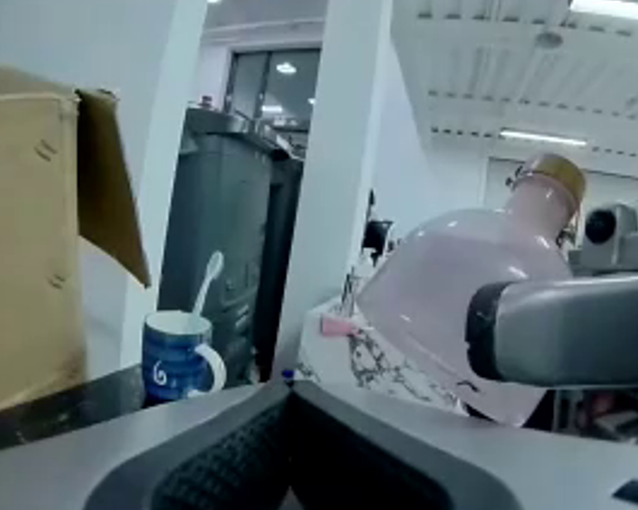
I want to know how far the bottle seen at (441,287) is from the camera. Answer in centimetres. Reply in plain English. The depth is 12.4 cm.
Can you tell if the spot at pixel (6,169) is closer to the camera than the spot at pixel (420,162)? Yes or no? yes
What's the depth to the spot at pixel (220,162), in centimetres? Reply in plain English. Around 94.6 cm.
